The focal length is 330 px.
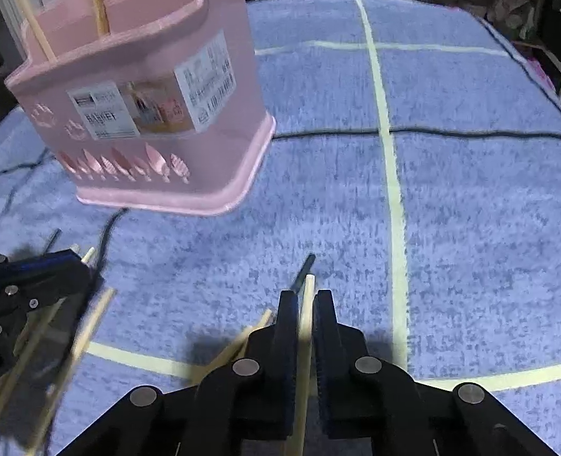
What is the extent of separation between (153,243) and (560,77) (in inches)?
55.63

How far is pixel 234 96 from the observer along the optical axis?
0.171 m

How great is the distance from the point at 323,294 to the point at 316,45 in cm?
28.2

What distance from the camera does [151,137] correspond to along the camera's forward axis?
15.3 centimetres

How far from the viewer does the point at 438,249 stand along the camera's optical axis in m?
0.146

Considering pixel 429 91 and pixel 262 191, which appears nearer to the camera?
pixel 262 191

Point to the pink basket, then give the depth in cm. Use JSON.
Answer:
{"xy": [143, 99], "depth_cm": 13.3}

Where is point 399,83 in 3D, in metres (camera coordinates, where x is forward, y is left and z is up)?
(0.239, -0.096, 0.118)

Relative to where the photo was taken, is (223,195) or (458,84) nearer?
(223,195)

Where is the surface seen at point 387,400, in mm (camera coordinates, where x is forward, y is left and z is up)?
(65, -24, -39)

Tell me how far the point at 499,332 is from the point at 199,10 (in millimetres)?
190

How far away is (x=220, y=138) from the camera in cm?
16.5

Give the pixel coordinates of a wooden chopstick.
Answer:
(296, 422)

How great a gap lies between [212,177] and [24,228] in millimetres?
184

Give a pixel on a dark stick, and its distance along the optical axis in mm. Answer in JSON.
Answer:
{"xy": [304, 269], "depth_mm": 154}

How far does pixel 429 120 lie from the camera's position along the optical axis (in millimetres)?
203

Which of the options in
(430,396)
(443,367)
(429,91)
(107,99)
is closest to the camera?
(430,396)

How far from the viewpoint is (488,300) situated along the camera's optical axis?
0.125 m

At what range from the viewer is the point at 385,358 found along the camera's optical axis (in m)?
0.123

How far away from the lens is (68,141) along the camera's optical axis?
17.3 cm
